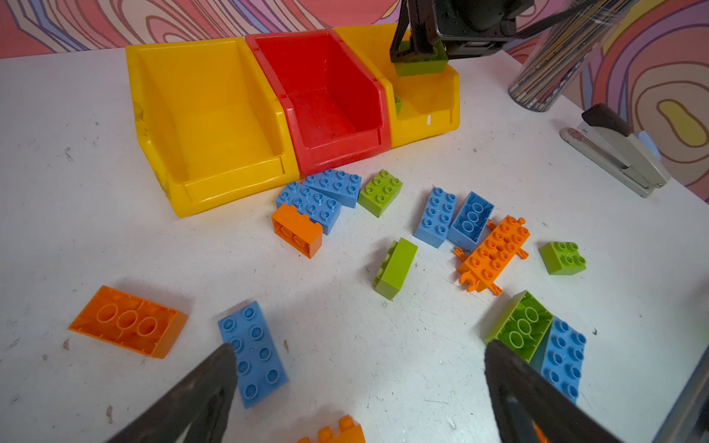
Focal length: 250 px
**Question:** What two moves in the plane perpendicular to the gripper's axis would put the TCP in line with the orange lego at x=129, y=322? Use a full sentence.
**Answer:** The alignment correction needed for the orange lego at x=129, y=322 in the end effector's frame is 0.178 m left and 0.069 m down.

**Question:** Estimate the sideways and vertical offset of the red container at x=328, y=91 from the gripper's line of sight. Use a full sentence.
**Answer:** The sideways and vertical offset from the gripper's axis to the red container is 0.043 m left and 0.077 m up.

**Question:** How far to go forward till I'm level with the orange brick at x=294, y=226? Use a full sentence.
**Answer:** In the gripper's forward direction, the gap from the tips to the orange brick at x=294, y=226 measures 0.145 m.

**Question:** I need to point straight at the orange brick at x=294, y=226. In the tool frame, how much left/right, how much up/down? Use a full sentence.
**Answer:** Aligning the claw with the orange brick at x=294, y=226 in the gripper frame takes 0.059 m left and 0.026 m down.

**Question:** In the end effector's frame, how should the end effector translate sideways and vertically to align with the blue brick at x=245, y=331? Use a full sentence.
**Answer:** The in-plane displacement from the gripper axis to the blue brick at x=245, y=331 amounts to 0.089 m left and 0.078 m down.

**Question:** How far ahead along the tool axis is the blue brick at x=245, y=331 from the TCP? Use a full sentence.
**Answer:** The fingertips would draw level with the blue brick at x=245, y=331 after a forward move of 0.076 m.

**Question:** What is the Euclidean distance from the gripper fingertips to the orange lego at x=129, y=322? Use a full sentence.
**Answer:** The distance from the fingertips to the orange lego at x=129, y=322 is 0.206 m.

